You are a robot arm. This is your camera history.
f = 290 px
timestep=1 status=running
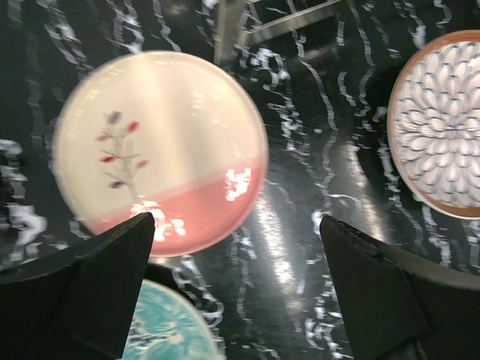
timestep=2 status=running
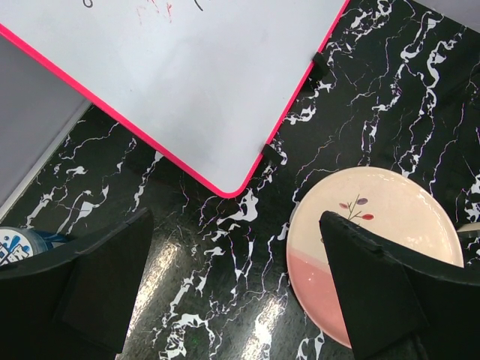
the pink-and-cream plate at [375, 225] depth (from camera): 34.9 cm
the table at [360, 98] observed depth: 39.9 cm
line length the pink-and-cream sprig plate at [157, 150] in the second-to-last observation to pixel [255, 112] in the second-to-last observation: 10.9 cm
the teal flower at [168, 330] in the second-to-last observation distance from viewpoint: 30.3 cm
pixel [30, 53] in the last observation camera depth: 20.1 cm
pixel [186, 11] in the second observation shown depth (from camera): 26.5 cm
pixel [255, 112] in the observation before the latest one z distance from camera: 30.8 cm
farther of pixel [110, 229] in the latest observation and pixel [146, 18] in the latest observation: Pixel [146, 18] in the latest observation
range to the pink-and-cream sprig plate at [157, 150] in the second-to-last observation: 30.5 cm
